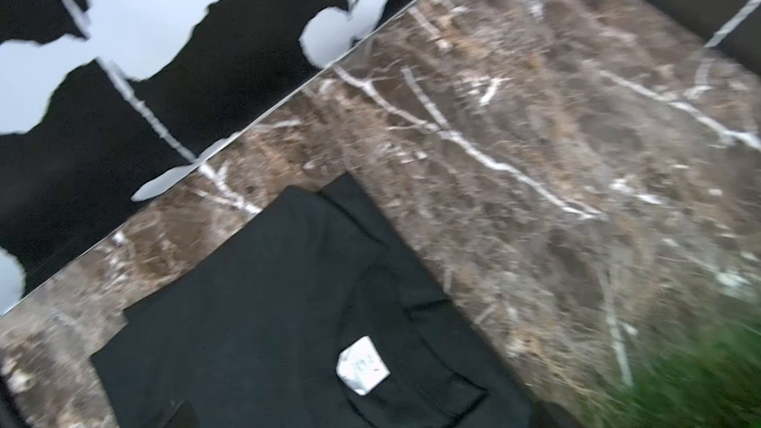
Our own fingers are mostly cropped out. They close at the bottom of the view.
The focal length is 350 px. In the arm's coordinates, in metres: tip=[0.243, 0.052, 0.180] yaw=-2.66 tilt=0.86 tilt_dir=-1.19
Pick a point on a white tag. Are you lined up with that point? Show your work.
White tag: pixel (361, 369)
Where the gripper would land if it went straight down: (339, 392)
Gap right in the picture ≈ 0.016 m
Gap up in the picture ≈ 0.013 m
Picture right, in the arm's axes = (cos(yaw), sin(yaw)) = (cos(-2.66), sin(-2.66)) = (-0.886, -0.463)
Picture up, in the arm's axes = (-sin(yaw), cos(yaw)) = (0.463, -0.886)
Move = gap right × picture right + gap up × picture up = 0.016 × (-0.886, -0.463) + 0.013 × (0.463, -0.886) = (-0.008, -0.019) m
Target = tip + move = (0.243, 0.052) + (-0.008, -0.019) = (0.235, 0.033) m
Length of the move = √((-0.008)² + (-0.019)²) = 0.021 m
Lined up (within 0.02 m)? 0.021 ≥ 0.02, so no
